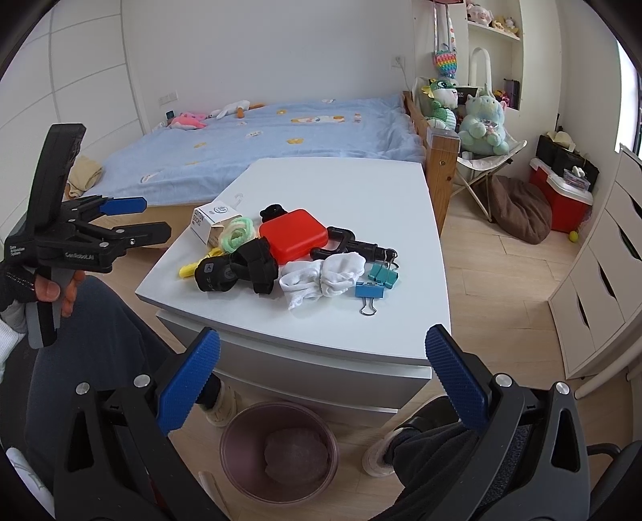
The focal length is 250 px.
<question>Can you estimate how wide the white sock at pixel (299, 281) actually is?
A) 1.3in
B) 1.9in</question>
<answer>A)</answer>
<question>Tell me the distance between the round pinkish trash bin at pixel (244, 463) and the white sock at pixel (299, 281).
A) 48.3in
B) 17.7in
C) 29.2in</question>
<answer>B)</answer>
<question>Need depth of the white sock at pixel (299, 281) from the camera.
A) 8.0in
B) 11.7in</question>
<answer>A)</answer>
